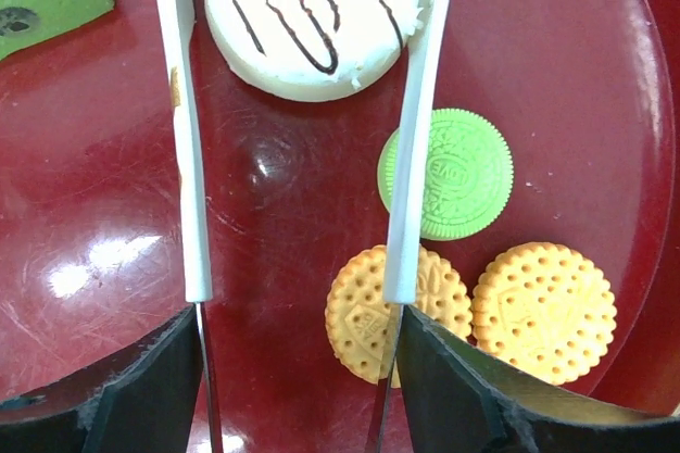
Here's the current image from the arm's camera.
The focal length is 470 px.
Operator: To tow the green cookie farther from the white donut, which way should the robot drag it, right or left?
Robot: right
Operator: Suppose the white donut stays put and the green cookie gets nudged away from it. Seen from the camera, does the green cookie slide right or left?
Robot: right
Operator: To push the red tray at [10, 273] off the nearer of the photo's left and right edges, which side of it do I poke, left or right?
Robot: right
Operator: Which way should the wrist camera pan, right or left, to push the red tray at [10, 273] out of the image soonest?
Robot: right
